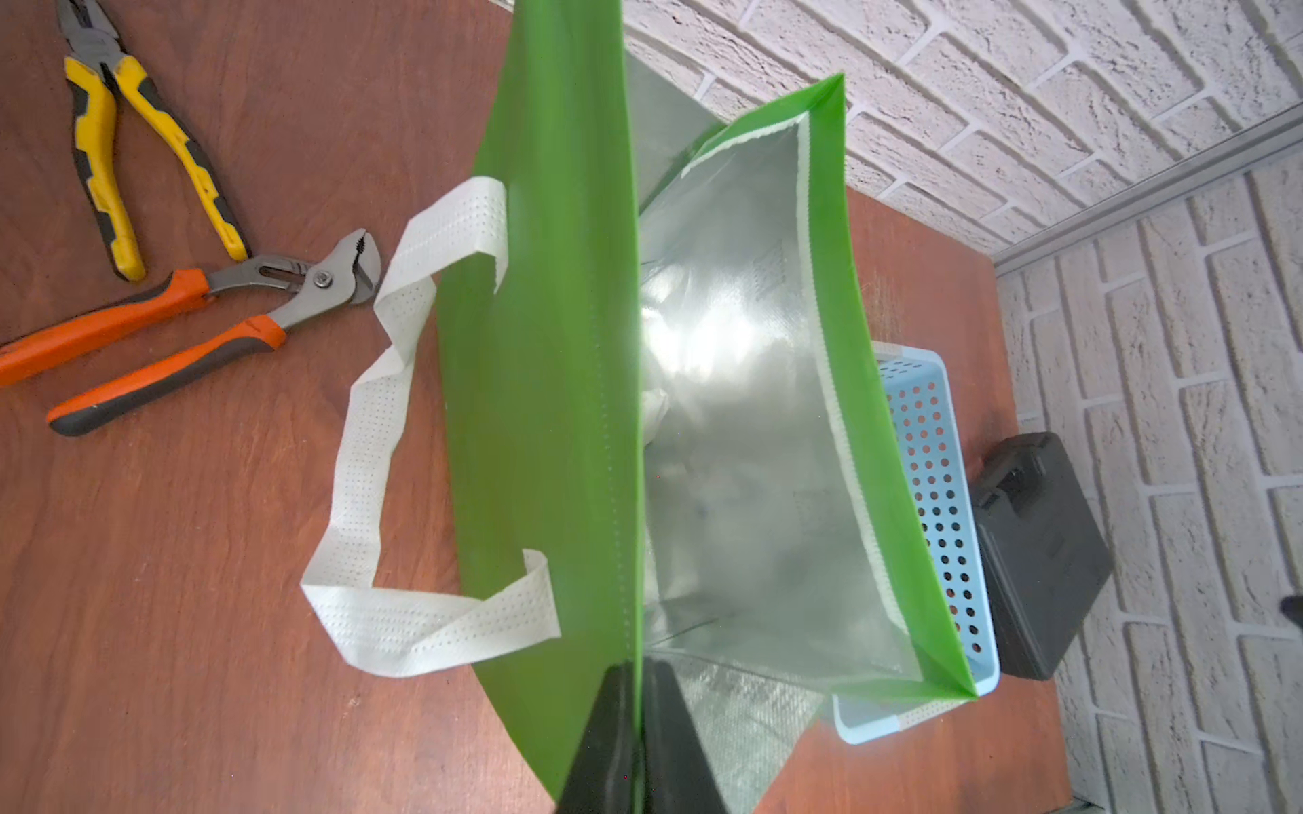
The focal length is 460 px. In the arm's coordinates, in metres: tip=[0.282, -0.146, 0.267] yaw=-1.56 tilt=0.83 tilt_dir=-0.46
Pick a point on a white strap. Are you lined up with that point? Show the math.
White strap: at (400, 634)
Where the gripper would land, going straight down: (581, 645)
Error right in the image ~ -0.046 m
Error up in the image ~ -0.001 m
Image right, in the arm's axes = (cos(yaw), sin(yaw)) = (cos(-1.56), sin(-1.56)) = (0.011, -1.000)
Image up, in the arm's axes = (-sin(yaw), cos(yaw)) = (1.000, 0.011)
Move = error right * image right + error up * image up = -0.046 * (0.011, -1.000) + (-0.001) * (1.000, 0.011) = (-0.002, 0.046) m
New position = tip + move = (0.282, -0.146) + (-0.002, 0.046) = (0.280, -0.100) m
Length of the move = sqrt((-0.002)**2 + 0.046**2) = 0.046 m
Lined up (within 0.02 m)? 0.046 >= 0.02, so no
